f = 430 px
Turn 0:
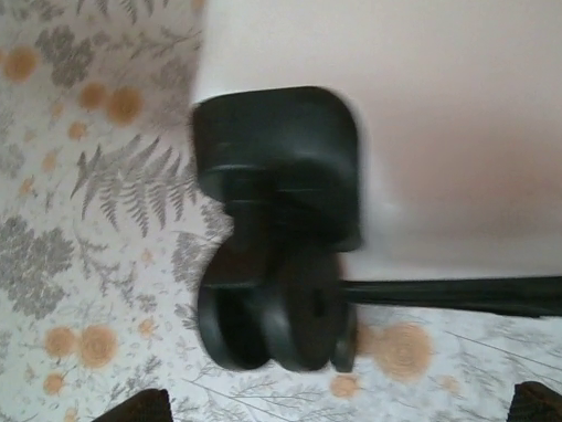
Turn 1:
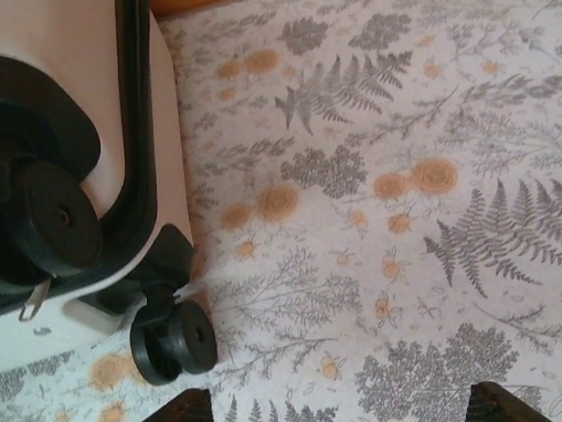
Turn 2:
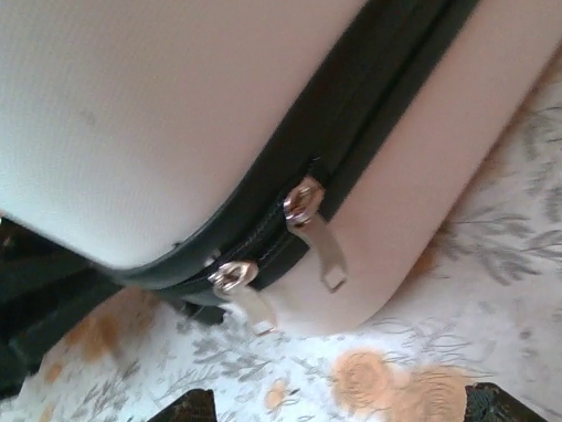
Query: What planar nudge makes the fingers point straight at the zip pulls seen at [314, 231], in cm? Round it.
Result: 1 centimeter left, 2 centimeters up.
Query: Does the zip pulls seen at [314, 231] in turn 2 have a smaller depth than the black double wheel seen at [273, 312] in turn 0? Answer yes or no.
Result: Yes.
